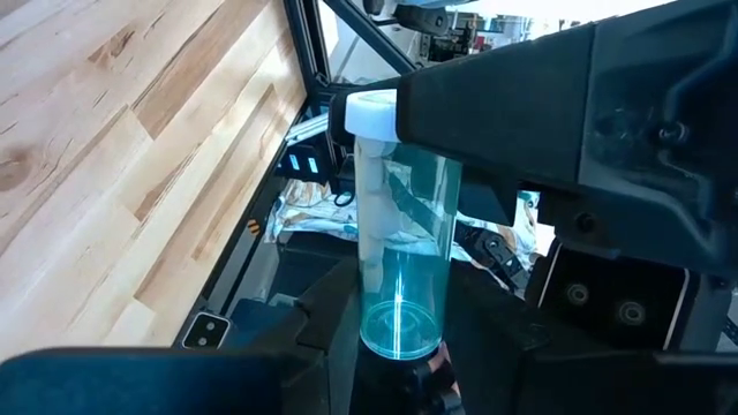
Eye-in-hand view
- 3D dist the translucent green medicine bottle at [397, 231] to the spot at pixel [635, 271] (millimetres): 87
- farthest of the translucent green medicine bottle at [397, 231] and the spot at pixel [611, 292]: spot at pixel [611, 292]
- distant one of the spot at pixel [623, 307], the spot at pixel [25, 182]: spot at pixel [25, 182]
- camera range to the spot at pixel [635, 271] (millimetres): 122
